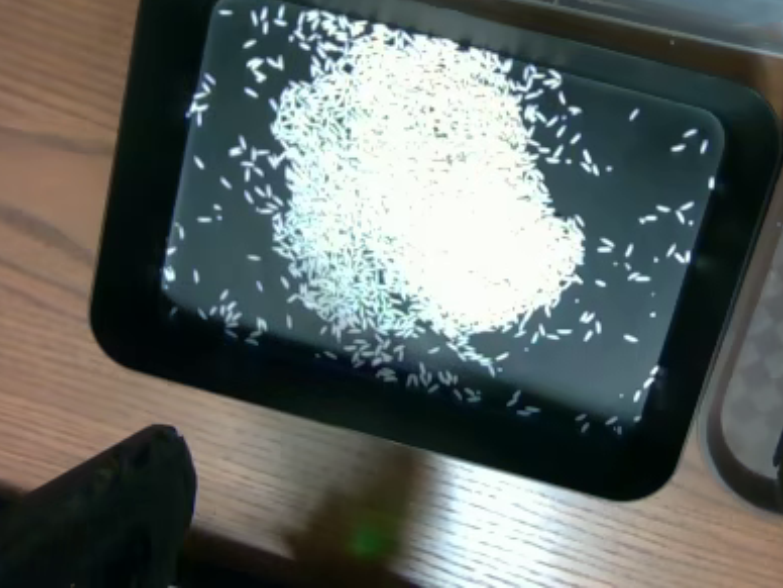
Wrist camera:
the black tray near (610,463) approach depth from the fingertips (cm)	16.0
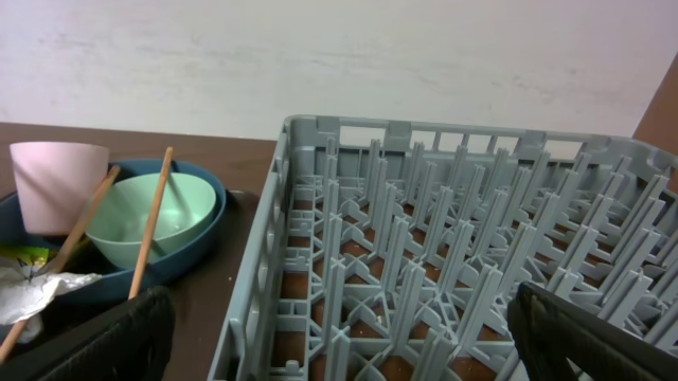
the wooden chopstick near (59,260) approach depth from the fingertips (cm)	13.6
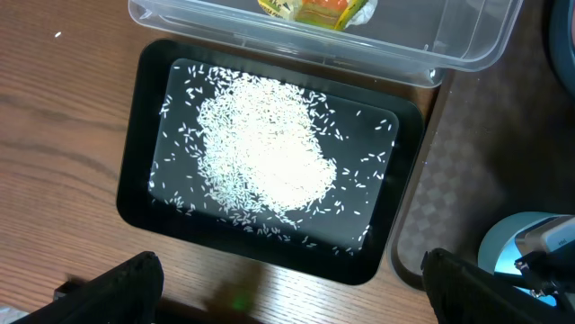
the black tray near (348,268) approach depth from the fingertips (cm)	16.0
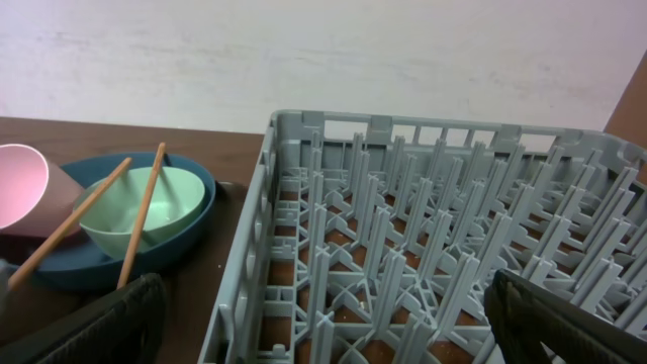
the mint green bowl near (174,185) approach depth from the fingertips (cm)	26.6
